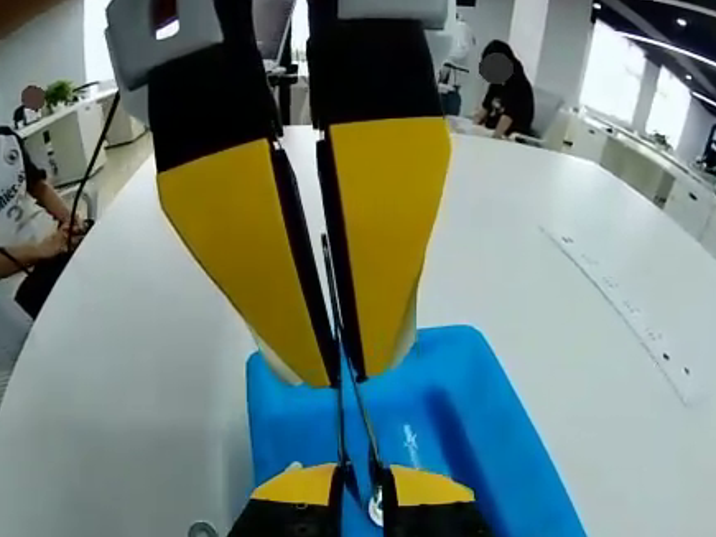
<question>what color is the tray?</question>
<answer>bright blue</answer>
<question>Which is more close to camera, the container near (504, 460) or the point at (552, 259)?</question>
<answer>container near (504, 460)</answer>
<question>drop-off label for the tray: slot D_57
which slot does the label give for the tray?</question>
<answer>D_57</answer>
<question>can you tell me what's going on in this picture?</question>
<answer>a gripper with yellow and black fingers is over a tray on a big table, in a bright office with people sitting around.</answer>
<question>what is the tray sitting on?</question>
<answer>the table</answer>
